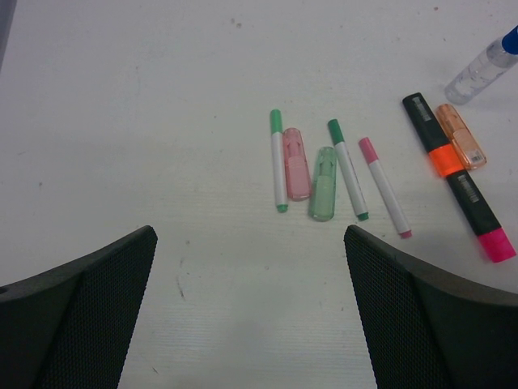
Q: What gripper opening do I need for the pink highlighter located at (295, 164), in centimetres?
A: Somewhere near 2.4 cm.
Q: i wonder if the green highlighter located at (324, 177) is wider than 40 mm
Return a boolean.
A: false
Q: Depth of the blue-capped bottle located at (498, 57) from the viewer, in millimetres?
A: It's roughly 305 mm from the lens.
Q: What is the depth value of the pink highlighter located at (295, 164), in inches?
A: 14.1 in.
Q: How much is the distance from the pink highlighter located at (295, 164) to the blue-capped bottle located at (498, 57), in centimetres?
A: Somewhere around 22.4 cm.
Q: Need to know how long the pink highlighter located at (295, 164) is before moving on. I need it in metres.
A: It's about 0.088 m long.
